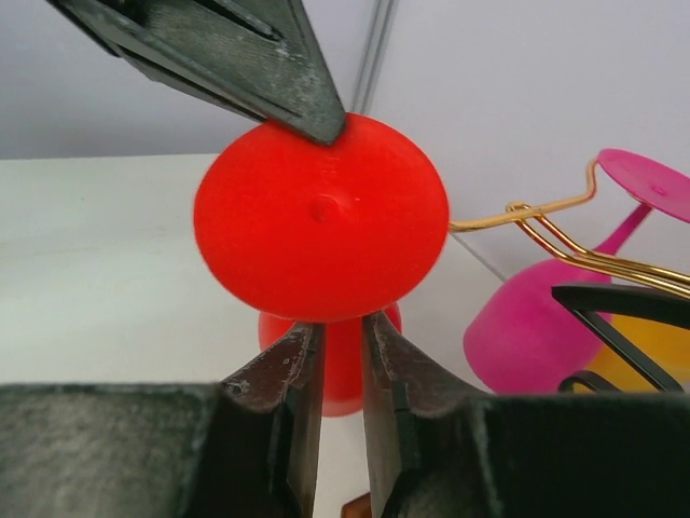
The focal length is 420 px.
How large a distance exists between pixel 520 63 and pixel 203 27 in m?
0.578

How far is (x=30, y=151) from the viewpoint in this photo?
638 millimetres

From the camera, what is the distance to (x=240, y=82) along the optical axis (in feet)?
0.387

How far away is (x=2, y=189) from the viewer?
20.55 inches

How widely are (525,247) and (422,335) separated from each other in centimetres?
24.0

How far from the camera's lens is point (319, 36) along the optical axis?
0.752 m

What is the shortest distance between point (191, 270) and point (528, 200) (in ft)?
1.532

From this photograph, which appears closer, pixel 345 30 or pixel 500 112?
pixel 500 112

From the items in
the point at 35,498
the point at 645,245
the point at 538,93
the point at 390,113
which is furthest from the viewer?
the point at 390,113

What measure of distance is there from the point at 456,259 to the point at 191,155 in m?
0.466

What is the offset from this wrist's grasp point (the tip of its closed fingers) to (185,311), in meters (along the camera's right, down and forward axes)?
(-0.169, 0.038, 0.292)

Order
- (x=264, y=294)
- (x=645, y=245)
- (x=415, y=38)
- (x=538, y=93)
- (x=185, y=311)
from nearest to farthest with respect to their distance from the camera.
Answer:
(x=264, y=294)
(x=185, y=311)
(x=645, y=245)
(x=538, y=93)
(x=415, y=38)

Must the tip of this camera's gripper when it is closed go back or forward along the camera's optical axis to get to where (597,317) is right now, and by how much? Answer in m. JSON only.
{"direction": "forward", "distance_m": 0.024}

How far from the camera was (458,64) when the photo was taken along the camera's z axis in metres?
0.664

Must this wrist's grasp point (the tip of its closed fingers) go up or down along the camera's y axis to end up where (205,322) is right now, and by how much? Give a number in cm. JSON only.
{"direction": "down", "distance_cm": 4.9}

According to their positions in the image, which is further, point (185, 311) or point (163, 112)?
point (163, 112)

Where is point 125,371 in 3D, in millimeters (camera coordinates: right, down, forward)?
(-198, 100, 371)

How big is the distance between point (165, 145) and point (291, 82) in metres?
0.701

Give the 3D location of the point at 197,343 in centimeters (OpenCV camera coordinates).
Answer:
(-14.8, 8.3, 41.3)

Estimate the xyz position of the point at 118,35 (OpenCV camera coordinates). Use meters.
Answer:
(-0.062, -0.060, 0.113)

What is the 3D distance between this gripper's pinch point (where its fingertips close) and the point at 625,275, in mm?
105

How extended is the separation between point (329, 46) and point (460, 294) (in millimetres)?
517

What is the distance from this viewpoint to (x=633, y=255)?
500 millimetres

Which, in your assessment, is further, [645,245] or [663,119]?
[645,245]

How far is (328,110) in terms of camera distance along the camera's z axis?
12.3cm

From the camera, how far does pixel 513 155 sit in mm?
611

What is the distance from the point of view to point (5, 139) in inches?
24.17
